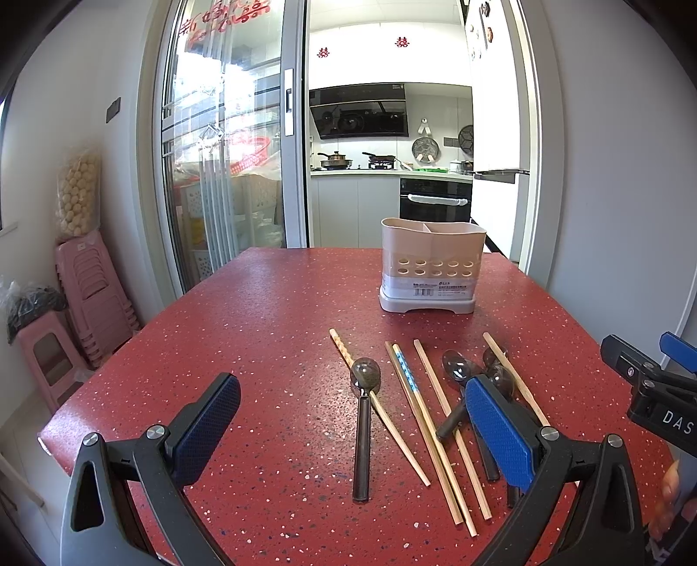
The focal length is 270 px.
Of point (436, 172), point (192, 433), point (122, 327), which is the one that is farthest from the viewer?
point (436, 172)

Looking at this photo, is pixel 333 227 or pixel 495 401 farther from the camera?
pixel 333 227

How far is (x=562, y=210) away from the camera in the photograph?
0.483 meters

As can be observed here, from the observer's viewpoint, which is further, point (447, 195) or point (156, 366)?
point (447, 195)

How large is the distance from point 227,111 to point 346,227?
5.206 feet

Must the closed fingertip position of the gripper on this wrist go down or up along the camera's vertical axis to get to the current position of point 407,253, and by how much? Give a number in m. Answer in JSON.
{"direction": "up", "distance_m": 0.097}

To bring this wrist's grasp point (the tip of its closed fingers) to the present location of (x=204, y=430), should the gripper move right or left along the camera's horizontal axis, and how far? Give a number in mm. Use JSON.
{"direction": "left", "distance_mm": 49}

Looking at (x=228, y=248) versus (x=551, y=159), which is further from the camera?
(x=228, y=248)

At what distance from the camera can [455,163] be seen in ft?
6.760

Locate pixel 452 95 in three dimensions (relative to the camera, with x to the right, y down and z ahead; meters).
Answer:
(0.906, -1.821, 1.784)

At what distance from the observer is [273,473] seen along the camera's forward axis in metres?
0.176

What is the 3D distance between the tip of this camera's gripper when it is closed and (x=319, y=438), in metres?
0.123

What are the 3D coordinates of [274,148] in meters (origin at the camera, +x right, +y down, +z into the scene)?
(-0.237, -0.460, 0.712)

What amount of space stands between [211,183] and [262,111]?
0.318 m

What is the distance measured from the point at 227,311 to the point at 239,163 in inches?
24.38

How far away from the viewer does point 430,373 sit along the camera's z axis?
0.908ft

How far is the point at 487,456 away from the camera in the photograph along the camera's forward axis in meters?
0.175

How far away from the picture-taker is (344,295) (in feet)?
1.526

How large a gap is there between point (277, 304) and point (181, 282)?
884mm

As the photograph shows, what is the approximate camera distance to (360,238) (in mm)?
2208

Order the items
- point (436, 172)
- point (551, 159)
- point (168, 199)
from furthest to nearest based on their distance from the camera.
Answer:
point (436, 172) → point (168, 199) → point (551, 159)

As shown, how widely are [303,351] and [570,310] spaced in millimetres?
718

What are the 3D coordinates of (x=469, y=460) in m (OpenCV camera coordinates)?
(0.097, 0.134, 0.177)

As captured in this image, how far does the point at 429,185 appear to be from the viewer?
1.863 metres

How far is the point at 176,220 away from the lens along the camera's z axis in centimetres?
94.7

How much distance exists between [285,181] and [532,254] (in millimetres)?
700

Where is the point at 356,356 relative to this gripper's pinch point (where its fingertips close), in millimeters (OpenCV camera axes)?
(6, 35, 185)
